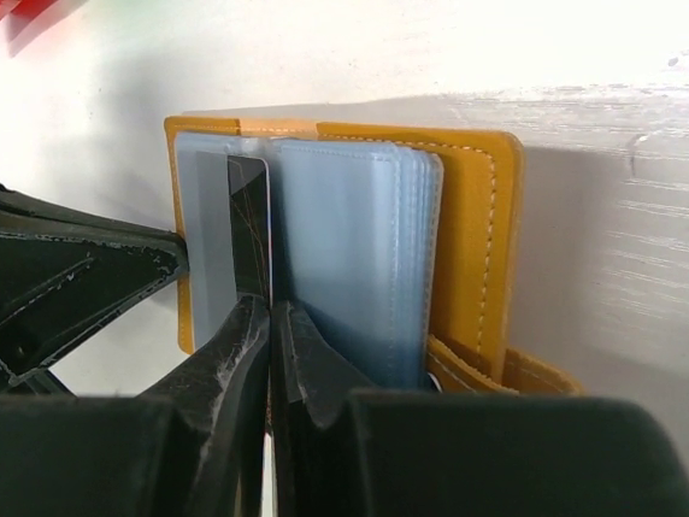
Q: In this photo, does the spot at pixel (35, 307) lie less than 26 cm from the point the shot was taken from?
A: Yep.
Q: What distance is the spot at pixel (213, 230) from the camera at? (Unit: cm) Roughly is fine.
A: 16 cm.
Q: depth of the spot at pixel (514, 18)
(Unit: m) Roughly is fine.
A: 0.12 m.
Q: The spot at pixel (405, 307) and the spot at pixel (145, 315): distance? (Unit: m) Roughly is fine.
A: 0.19 m.
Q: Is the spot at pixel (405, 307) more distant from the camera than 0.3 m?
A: Nope.
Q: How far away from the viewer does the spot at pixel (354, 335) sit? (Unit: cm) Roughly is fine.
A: 12 cm.
